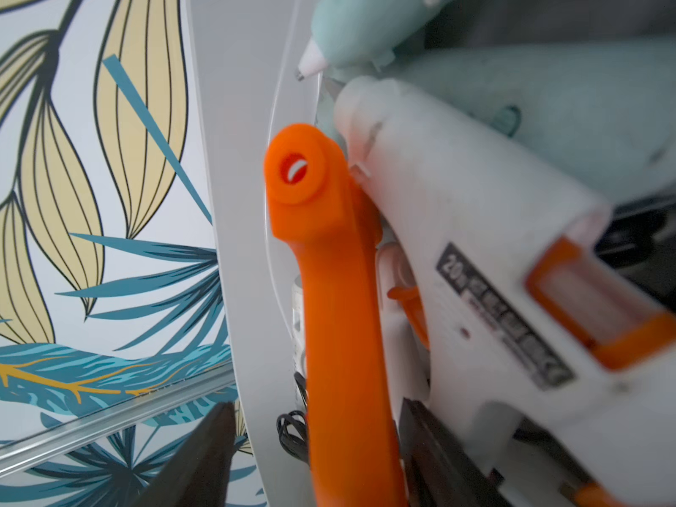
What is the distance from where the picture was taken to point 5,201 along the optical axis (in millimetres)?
203

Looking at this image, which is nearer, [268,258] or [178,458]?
[178,458]

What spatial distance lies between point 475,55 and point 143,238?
12.59 inches

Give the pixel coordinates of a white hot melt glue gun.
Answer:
(482,263)

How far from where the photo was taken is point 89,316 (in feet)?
1.037

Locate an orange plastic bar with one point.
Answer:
(334, 307)

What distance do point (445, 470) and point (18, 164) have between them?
31.1 centimetres

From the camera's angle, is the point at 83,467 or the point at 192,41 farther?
the point at 83,467

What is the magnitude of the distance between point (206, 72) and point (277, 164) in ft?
0.501

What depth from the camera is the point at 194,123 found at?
233 mm

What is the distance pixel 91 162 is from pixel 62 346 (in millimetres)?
254

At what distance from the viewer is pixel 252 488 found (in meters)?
0.477

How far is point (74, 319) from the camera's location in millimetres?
309

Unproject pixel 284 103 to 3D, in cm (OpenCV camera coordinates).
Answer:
(-4.0, -10.3, 20.5)

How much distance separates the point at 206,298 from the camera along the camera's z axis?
397 mm

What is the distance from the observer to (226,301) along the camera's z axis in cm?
25.6

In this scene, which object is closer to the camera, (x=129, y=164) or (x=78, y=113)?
(x=78, y=113)

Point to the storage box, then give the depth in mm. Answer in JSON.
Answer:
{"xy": [241, 132], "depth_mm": 203}

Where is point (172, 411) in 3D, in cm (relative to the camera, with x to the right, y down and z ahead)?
(-31.3, 27.8, 51.3)

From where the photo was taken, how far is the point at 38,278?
25.6 centimetres
